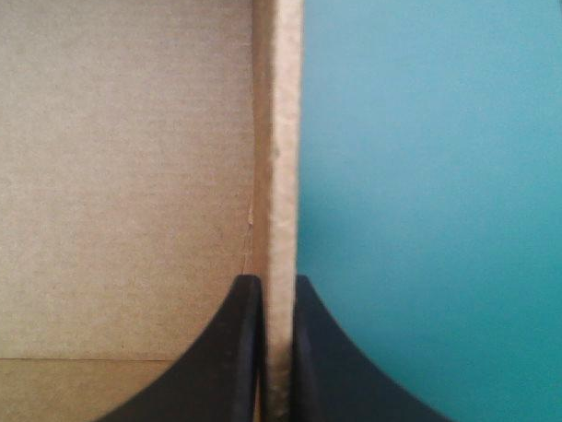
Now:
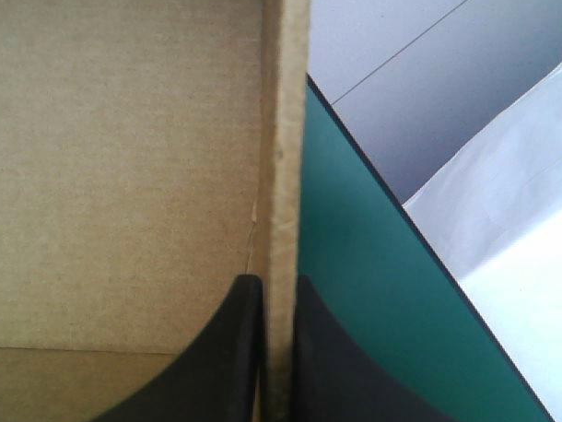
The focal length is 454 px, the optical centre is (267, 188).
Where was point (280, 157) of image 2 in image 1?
moved
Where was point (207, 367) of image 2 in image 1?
on the gripper
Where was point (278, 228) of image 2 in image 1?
moved
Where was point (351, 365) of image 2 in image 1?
on the gripper
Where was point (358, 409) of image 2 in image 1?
on the gripper
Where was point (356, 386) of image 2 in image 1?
on the gripper
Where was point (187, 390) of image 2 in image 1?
on the gripper
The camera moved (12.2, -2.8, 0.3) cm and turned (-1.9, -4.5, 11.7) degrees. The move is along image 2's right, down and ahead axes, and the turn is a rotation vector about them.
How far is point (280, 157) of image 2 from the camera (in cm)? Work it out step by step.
In image 1: it moved, so can't triangulate
Depth by eye ≈ 8.3 cm
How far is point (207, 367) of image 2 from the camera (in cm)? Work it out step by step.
In image 1: it moves with the camera, so can't triangulate
Depth by eye ≈ 7.6 cm
